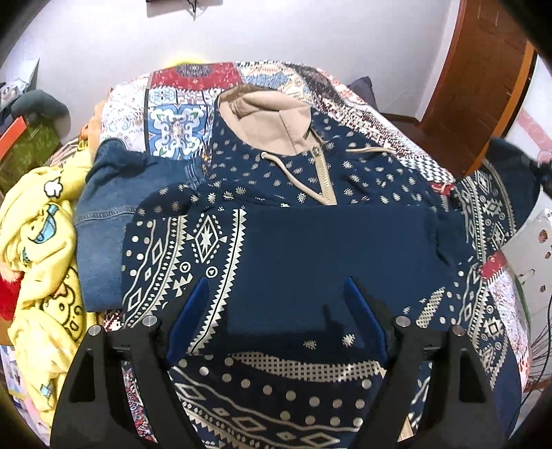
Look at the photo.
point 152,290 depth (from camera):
7 in
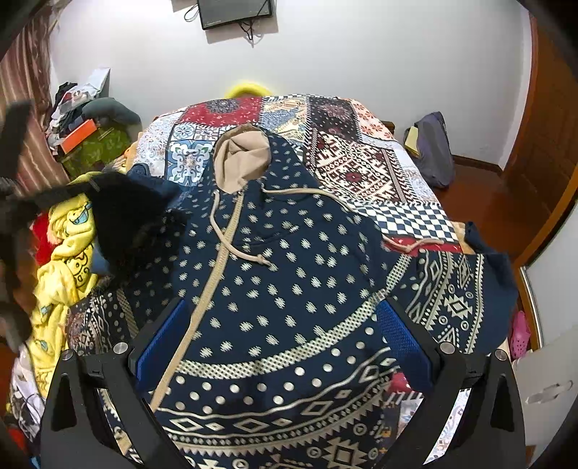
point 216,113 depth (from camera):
22 in
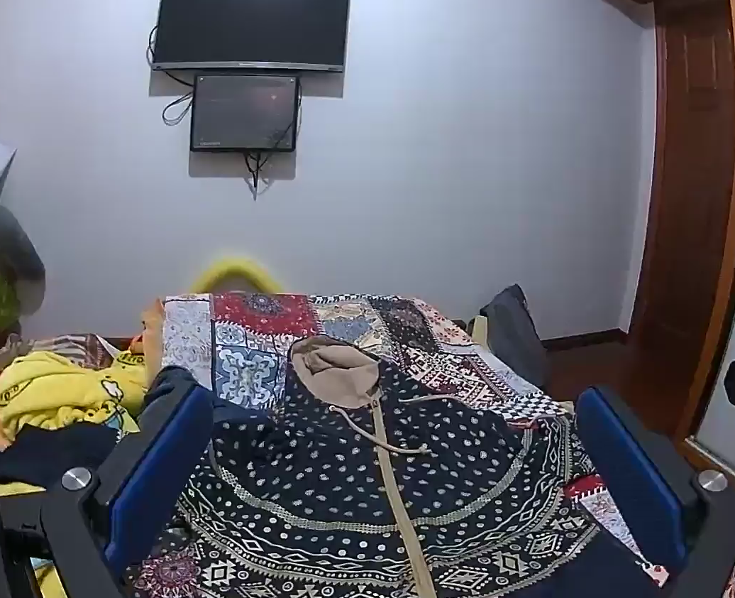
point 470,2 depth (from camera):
60 in
